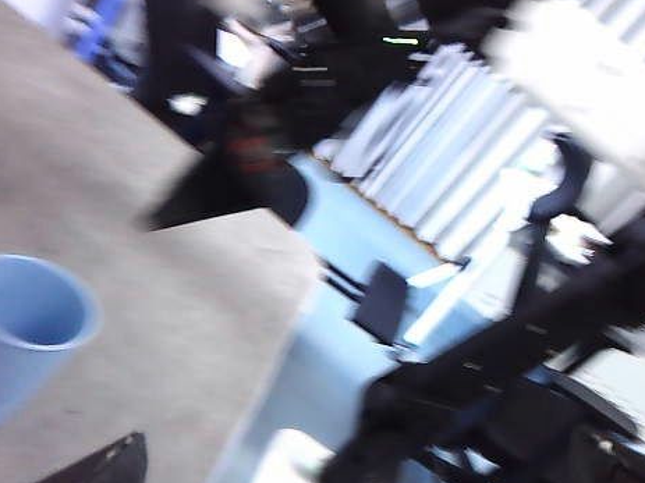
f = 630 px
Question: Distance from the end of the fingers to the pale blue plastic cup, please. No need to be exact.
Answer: around 40 centimeters

